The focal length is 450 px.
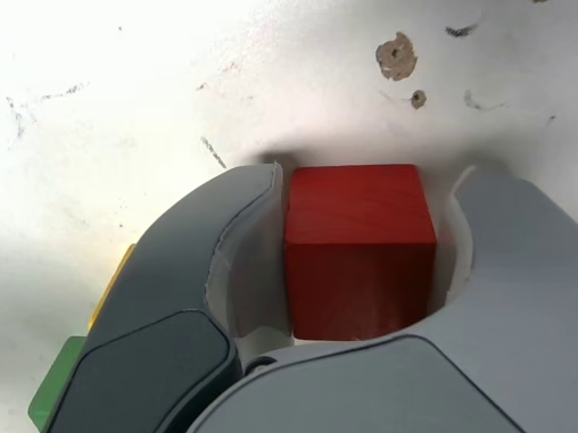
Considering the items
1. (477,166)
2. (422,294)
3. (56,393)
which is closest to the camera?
(422,294)

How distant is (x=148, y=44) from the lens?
0.128 m

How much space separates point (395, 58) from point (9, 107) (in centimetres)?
12.4

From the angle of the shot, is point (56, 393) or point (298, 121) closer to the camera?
point (298, 121)

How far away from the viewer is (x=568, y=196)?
0.148 meters

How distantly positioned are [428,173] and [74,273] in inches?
5.89

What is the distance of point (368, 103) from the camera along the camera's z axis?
5.28 inches

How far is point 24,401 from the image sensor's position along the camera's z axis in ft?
0.851

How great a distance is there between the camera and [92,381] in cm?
6.7

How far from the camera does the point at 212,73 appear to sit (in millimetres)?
132

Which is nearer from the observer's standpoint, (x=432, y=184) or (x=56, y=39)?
(x=56, y=39)

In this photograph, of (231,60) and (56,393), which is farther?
(56,393)

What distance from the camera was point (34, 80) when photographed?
0.137 metres

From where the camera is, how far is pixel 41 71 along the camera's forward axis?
135mm

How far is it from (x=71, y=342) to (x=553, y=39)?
0.747ft

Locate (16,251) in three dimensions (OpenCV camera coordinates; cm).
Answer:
(-11.5, 1.5, 18.3)

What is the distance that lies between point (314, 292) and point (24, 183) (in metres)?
0.117

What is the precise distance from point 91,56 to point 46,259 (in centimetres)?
9.6

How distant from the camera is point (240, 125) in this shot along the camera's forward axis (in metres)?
0.141

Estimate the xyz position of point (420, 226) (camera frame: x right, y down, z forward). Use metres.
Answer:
(0.035, 0.003, 0.118)

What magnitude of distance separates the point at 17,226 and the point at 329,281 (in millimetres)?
132

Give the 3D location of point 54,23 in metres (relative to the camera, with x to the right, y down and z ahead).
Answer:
(-0.068, -0.056, 0.126)

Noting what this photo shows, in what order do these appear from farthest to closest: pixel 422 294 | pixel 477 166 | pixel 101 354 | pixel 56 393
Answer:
pixel 56 393
pixel 477 166
pixel 422 294
pixel 101 354
